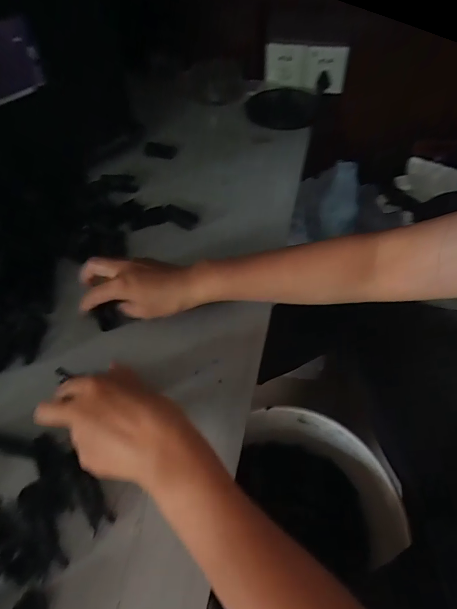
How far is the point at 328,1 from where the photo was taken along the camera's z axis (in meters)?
0.58

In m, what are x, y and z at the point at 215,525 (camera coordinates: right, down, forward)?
(-0.009, 0.145, 0.240)

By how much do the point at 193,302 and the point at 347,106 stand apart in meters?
0.70

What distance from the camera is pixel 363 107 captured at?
867 millimetres

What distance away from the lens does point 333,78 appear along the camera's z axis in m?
0.75

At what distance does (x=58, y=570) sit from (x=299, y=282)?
1.056 feet

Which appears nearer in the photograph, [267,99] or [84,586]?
[84,586]

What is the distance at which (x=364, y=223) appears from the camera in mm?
742

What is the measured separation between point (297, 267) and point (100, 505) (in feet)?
0.93

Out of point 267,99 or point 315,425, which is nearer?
point 315,425

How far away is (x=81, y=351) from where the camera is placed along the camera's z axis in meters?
0.40

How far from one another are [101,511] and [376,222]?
67.9 centimetres

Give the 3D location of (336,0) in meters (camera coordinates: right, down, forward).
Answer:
(0.166, -0.469, 0.564)

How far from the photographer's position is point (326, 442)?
1.976 feet

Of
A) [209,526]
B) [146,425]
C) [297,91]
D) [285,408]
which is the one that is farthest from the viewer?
[297,91]

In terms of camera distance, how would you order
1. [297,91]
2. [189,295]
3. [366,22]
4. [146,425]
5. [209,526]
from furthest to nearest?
[297,91] → [366,22] → [189,295] → [146,425] → [209,526]

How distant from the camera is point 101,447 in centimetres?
27.4

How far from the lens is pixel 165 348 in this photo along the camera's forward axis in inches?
15.64

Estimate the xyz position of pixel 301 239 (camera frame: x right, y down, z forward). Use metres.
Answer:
(0.149, -0.133, 0.748)

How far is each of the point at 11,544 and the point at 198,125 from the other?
691 millimetres

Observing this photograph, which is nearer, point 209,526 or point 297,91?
point 209,526

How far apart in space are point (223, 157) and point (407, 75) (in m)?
0.51

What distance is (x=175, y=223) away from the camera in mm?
527
